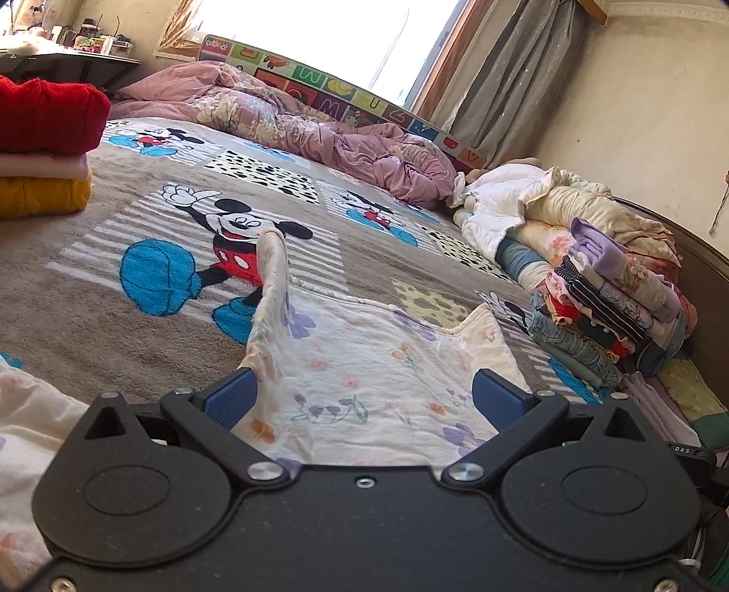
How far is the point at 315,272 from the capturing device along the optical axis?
403 mm

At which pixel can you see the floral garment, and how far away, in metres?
(364, 378), 0.250 metres

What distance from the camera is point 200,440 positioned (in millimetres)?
67

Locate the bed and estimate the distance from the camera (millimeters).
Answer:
(136, 337), 188 millimeters

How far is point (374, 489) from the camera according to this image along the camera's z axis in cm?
5.5

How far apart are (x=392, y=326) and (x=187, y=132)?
0.917 m

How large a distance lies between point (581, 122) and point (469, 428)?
80.70 inches

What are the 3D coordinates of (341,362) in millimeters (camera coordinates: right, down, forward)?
(-19, 53, 257)

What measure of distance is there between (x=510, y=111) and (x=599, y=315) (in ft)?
5.393

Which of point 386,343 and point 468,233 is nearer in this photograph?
point 386,343

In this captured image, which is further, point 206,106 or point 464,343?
point 206,106

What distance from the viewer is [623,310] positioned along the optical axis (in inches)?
18.76

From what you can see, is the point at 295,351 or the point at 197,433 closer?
the point at 197,433

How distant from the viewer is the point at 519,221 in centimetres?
102.8

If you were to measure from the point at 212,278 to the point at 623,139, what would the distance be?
74.82 inches

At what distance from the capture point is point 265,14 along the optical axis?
4.045ft

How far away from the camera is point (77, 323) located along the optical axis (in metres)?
0.165

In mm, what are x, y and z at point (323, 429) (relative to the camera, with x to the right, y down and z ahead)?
(-26, 82, 193)

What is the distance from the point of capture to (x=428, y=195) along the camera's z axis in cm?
142.8
